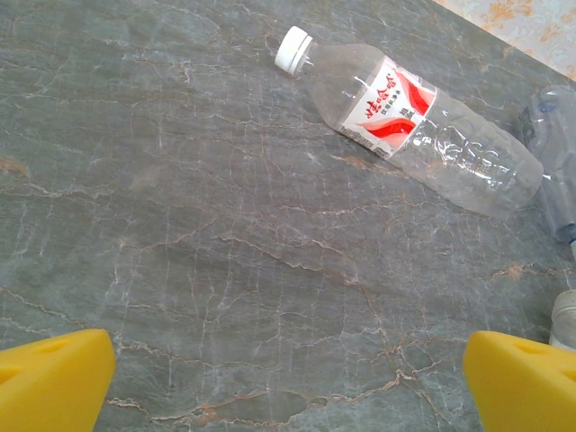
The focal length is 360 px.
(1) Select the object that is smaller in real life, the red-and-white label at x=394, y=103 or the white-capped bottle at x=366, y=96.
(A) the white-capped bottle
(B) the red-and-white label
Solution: B
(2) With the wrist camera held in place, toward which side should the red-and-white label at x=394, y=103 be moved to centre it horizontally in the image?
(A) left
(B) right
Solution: A
